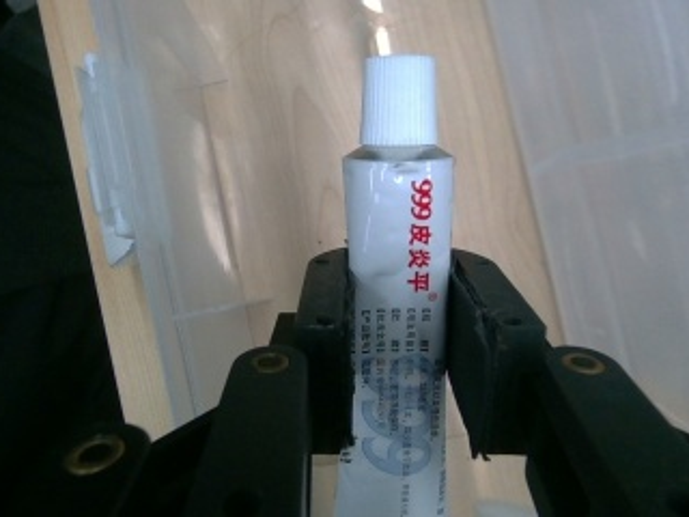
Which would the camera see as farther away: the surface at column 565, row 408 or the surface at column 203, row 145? the surface at column 203, row 145
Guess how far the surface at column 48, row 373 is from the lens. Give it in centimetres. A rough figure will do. about 25 centimeters
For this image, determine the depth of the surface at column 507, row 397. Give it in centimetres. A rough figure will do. about 7 centimeters
